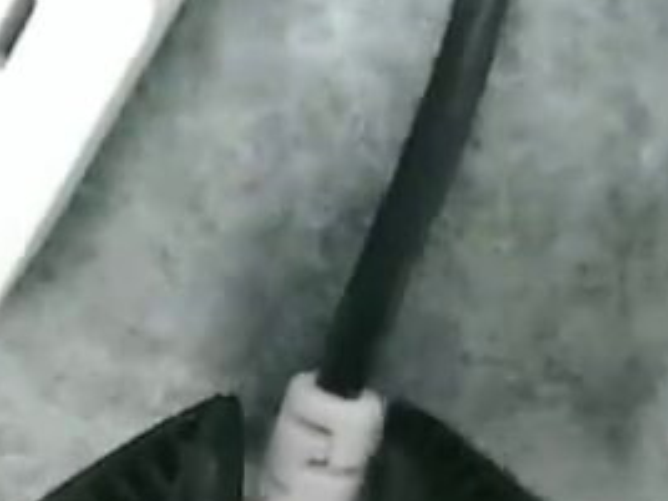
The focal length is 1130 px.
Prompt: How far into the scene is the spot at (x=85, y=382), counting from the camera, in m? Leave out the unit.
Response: 0.128

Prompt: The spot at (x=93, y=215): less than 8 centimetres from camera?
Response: no

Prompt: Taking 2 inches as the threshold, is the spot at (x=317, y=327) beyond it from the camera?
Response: yes

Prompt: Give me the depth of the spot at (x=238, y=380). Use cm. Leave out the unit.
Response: 12.9

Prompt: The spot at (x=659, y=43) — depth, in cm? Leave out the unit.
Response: 11.5

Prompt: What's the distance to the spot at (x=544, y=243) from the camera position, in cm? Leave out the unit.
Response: 12.2

